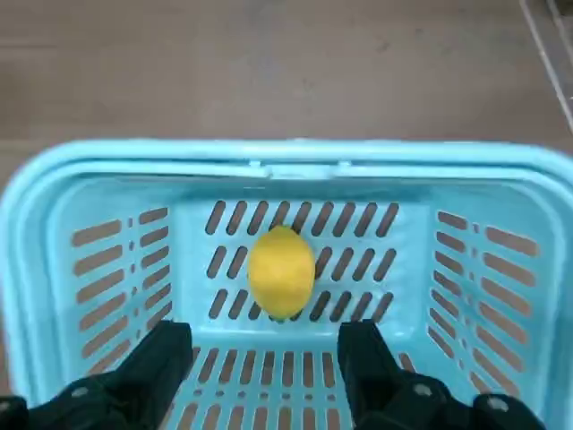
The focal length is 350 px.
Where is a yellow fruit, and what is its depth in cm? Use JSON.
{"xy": [281, 260], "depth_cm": 30.6}
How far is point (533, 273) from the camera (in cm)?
20.7
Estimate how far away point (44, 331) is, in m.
0.20
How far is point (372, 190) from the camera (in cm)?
34.5
